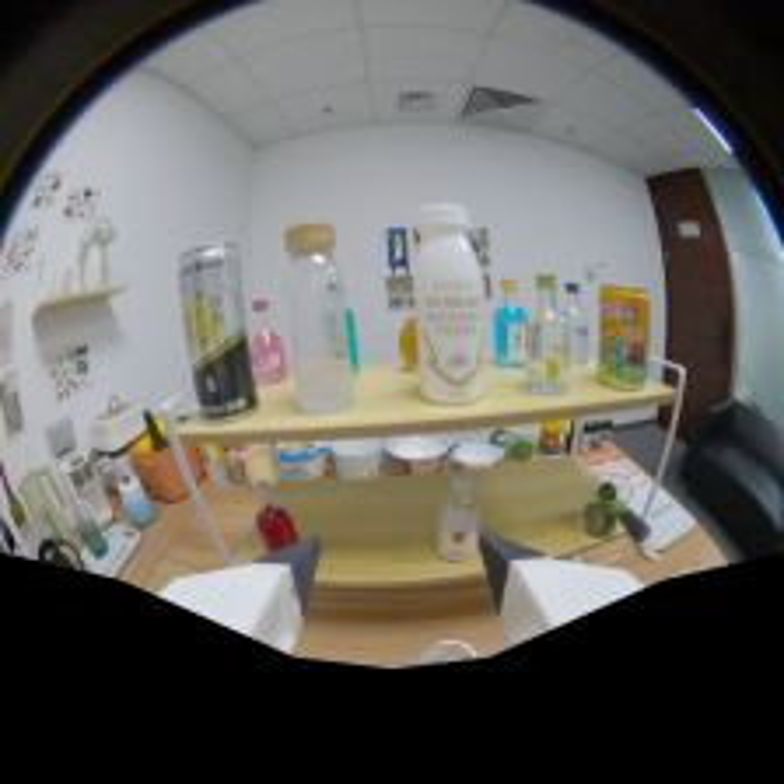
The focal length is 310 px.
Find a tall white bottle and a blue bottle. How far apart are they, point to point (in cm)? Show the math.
Tall white bottle: pixel (446, 274), depth ≈ 19.7 cm
Blue bottle: pixel (509, 320), depth ≈ 30.5 cm
Offset in the image plane ≈ 8.8 cm
Depth offset = 30.5 - 19.7 = 10.8 cm
Total distance = √(offset in the image plane² + depth offset²) = √(8.8² + 10.8²) = 13.9 cm
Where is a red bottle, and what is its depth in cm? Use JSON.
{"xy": [274, 523], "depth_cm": 26.4}
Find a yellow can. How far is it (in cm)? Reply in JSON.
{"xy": [624, 313], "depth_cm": 19.9}
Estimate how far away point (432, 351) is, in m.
0.218
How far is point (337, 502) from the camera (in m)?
0.391
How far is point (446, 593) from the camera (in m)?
0.387
